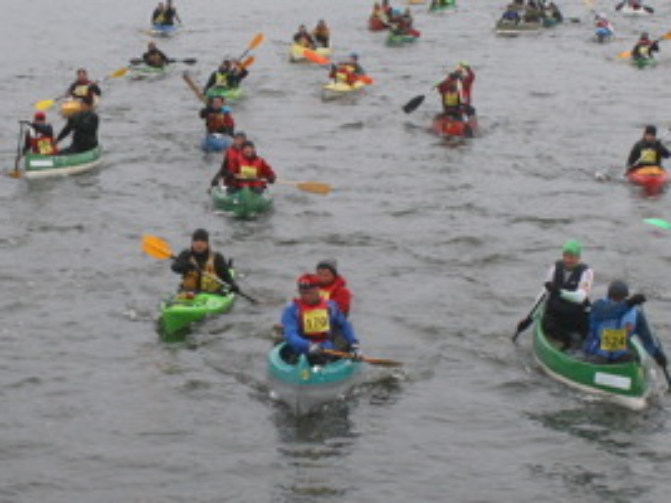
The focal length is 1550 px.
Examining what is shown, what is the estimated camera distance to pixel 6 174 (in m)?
35.0

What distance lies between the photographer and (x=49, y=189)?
33.7 metres

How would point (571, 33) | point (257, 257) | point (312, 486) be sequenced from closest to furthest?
1. point (312, 486)
2. point (257, 257)
3. point (571, 33)

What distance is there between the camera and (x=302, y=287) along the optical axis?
19683 mm

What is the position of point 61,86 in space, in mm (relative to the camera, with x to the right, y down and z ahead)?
(-8734, -5225, 50075)

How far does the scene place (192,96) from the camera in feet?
155

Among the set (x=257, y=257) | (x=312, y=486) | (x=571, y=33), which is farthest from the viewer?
(x=571, y=33)

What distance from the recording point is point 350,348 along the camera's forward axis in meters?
19.9

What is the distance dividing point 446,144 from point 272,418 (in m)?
20.9

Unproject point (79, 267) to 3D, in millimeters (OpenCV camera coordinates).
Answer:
(-4492, 295, 27285)

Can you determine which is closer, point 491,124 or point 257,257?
point 257,257

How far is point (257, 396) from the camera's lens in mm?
20319

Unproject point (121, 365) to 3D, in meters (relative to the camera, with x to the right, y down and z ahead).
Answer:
(-3.02, 1.62, 21.88)

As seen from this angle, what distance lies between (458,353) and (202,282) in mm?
3982

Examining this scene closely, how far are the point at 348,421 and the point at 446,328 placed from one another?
452 centimetres

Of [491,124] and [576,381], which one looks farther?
[491,124]

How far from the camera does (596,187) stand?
1352 inches

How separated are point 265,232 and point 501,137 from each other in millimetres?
12730

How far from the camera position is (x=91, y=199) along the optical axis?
3280 cm

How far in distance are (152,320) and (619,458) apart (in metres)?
8.74

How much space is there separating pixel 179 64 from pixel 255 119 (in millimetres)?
11283

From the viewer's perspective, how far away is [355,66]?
49.3 meters
